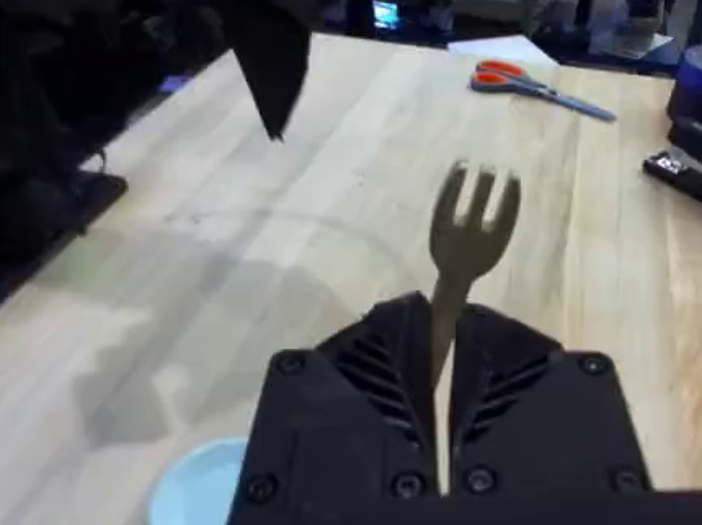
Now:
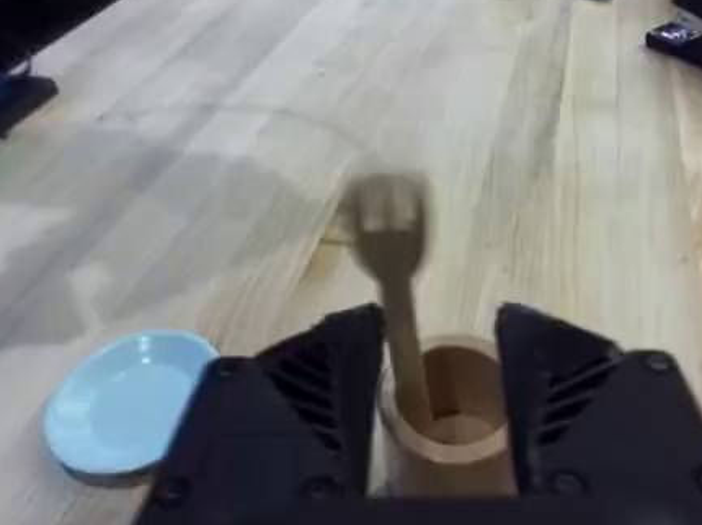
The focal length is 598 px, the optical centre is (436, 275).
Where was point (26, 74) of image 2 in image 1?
[102, 172]
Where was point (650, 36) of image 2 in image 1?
[647, 164]
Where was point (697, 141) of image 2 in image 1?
[685, 271]
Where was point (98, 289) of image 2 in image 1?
[179, 392]
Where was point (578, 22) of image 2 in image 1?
[585, 141]
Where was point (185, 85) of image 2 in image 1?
[240, 188]
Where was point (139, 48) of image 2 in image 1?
[197, 146]
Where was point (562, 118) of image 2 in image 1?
[569, 242]
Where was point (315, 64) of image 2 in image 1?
[354, 173]
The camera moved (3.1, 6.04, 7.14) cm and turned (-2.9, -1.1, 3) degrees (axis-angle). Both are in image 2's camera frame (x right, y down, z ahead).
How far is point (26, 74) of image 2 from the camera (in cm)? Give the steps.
In image 1: (102, 172)
Lens distortion: small
With the camera's turn undone = (102, 172) rotated by (2.9, 1.1, -3) degrees = (108, 159)
Disparity in y = 159 - 74 = 85 px
Pixels from centre = 159 - 275 = -116 px
Depth = (focal length × move down - pixels from centre × move ahead) / disparity = (598 × 6.04 - (-116) × 7.14) / 85 = (3611.92 - (-828.24)) / 85 = 4440.16 / 85 = 52.2 cm
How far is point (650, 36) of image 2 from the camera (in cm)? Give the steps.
In image 1: (647, 164)
Lens distortion: small
With the camera's turn undone = (647, 164) rotated by (2.9, 1.1, -3) degrees = (655, 120)
Disparity in y = 120 - 36 = 84 px
Pixels from centre = 120 - 275 = -155 px
Depth = (focal length × move down - pixels from centre × move ahead) / disparity = (598 × 6.04 - (-155) × 7.14) / 84 = (3611.92 - (-1106.7)) / 84 = 4718.62 / 84 = 56.2 cm
